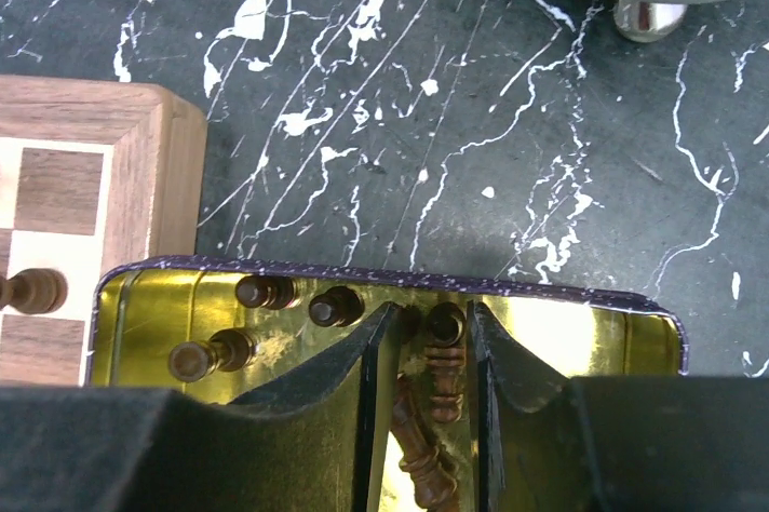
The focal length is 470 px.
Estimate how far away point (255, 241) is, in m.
0.19
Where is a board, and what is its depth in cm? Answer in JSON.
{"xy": [98, 139], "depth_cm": 16.7}
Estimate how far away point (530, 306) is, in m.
0.18
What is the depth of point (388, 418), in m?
0.14
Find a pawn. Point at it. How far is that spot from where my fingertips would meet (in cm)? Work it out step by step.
Where the fingertips would meet: at (429, 313), depth ≈ 14.9 cm
Pawn: at (31, 291), depth ≈ 15.4 cm
Ahead = object depth - fingertip depth = 15.4 - 14.9 = 0.5 cm
Right of the fingertips ≈ -13.3 cm
Down from the fingertips ≈ -0.6 cm
Total distance = √(ahead² + right² + down²) = √(0.5² + (-13.3)² + (-0.6)²) = 13.3 cm
